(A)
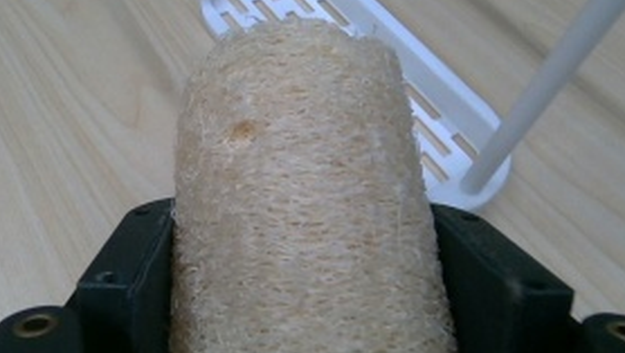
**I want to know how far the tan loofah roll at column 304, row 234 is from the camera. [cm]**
approx. 7.5 centimeters

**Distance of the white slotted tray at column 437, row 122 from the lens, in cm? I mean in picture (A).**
approx. 21.2 centimeters

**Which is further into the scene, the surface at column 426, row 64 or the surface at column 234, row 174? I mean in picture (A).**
the surface at column 426, row 64

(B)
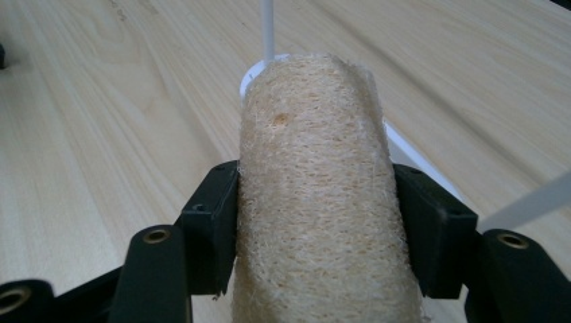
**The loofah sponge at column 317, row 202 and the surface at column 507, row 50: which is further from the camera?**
the surface at column 507, row 50

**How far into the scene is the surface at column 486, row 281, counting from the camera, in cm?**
approx. 6.1 centimeters

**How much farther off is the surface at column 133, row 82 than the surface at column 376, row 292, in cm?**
approx. 14.6 centimeters

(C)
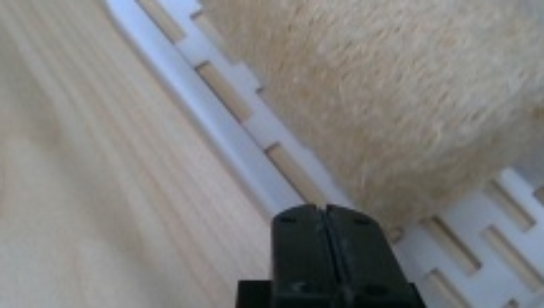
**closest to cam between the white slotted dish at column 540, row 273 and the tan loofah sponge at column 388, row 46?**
the tan loofah sponge

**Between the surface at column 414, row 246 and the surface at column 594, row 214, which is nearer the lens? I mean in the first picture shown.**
the surface at column 414, row 246

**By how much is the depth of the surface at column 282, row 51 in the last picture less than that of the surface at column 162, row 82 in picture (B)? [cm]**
10.5 centimeters

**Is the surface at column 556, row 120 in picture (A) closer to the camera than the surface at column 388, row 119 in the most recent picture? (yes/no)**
no

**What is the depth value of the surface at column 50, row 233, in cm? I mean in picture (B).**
approx. 15.8 centimeters

